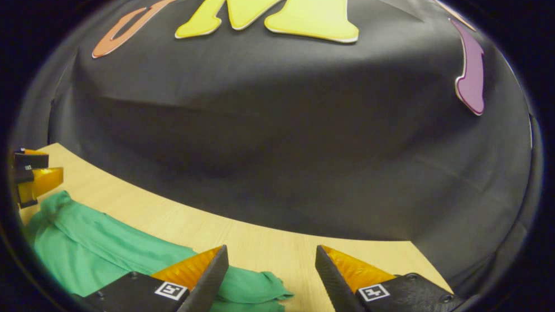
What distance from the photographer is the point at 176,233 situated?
19.8 centimetres

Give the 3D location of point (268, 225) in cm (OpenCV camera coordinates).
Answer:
(-1.6, 14.5, 30.1)

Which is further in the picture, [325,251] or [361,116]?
[361,116]

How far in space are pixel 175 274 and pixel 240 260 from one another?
0.434ft

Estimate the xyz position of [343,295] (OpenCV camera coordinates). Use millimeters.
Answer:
(36, 83, 60)

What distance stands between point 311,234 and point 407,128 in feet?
0.896

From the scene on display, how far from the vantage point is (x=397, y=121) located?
0.222 meters

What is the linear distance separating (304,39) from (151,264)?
381mm

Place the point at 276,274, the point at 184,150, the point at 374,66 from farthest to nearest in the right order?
the point at 184,150, the point at 374,66, the point at 276,274

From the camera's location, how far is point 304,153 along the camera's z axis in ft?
0.841

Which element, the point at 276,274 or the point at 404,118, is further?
the point at 404,118

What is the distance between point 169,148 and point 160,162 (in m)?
0.043

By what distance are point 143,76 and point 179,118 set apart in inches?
5.98

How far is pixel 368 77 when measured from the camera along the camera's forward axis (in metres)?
0.207

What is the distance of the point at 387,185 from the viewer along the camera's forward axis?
25.5cm

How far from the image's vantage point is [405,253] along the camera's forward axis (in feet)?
0.770

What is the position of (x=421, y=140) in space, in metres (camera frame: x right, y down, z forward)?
(0.241, -0.036, 0.223)

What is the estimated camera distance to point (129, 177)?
11.96 inches

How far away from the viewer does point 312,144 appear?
251 mm

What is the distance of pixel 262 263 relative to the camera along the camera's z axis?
187 mm

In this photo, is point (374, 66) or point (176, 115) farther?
point (176, 115)

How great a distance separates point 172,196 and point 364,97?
0.396 m

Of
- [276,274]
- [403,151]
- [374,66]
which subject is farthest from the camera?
[403,151]
